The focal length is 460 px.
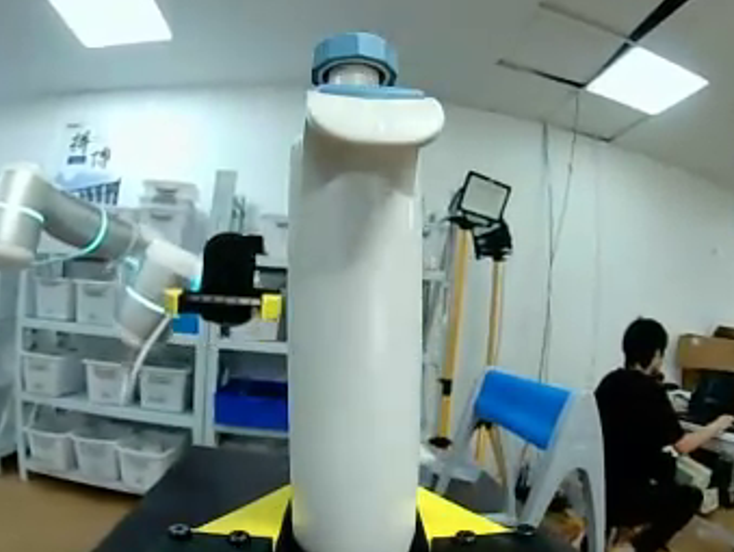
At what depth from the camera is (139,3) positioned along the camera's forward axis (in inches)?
72.65

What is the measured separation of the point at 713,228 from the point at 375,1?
331.8 centimetres

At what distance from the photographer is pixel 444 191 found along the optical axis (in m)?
2.88

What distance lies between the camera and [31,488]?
6.029 feet

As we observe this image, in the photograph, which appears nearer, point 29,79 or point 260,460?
point 260,460

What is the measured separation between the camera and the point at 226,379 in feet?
8.35

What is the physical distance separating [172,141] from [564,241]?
2.71 meters

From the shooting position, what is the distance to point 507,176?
294.8cm

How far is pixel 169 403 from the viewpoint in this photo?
2141 millimetres

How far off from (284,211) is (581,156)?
215.6 cm

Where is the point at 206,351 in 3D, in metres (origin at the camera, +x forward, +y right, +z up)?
(2.119, -0.784, -0.359)

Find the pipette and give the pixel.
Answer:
[356,408]

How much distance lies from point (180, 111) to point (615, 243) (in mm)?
3187

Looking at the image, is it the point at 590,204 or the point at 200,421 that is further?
the point at 590,204

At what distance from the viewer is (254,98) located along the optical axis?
2.84 m

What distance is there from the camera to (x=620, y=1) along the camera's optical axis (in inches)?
63.31

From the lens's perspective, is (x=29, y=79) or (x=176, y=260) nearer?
(x=176, y=260)

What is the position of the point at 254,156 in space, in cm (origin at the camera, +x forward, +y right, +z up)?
(279.3, -70.8, 77.0)
